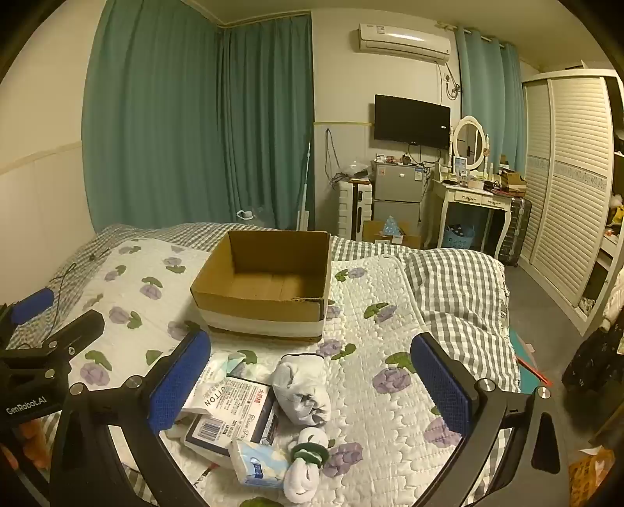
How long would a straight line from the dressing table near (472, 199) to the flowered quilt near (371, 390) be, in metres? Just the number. 1.88
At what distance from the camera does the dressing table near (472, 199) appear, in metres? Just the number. 1.54
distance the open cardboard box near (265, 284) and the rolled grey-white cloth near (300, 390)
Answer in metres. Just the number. 0.29
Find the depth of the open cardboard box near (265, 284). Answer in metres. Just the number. 0.48
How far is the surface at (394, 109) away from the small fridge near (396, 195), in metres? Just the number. 0.77
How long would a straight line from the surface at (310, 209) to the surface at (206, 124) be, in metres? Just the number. 1.25
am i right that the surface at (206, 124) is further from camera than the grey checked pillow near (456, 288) Yes.
